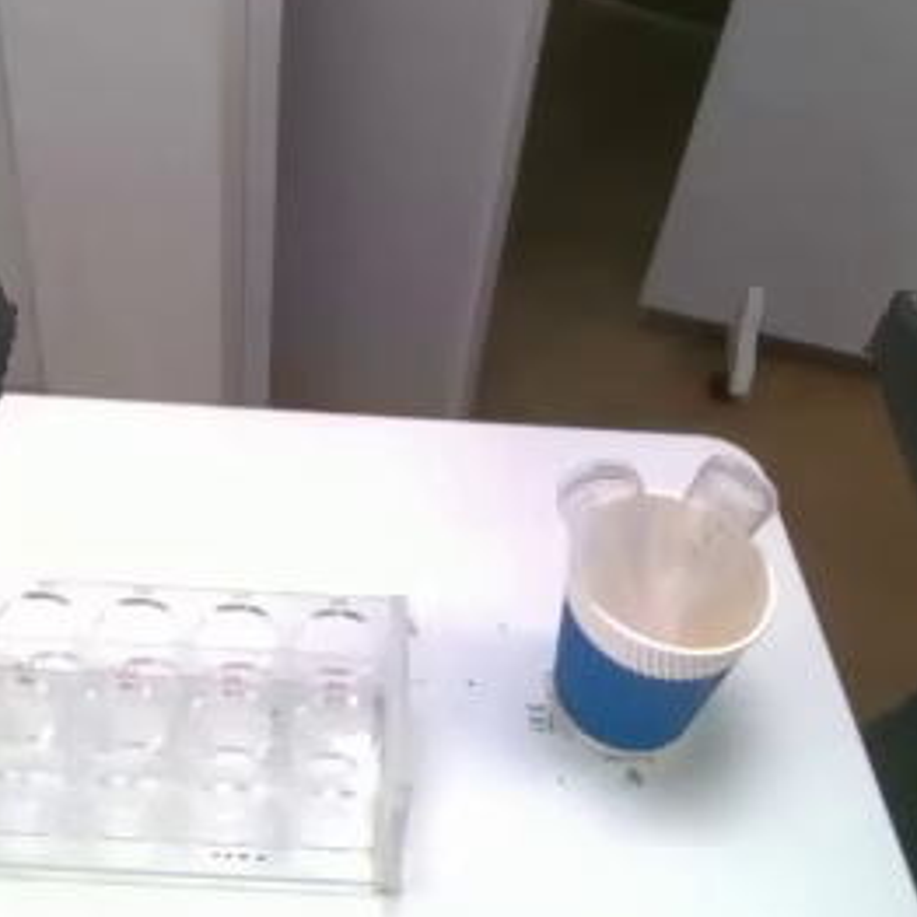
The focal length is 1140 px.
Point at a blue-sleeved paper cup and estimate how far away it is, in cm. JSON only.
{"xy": [673, 600], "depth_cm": 43.0}
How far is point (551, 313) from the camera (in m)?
1.813
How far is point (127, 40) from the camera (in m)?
1.109
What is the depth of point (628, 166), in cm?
215.0
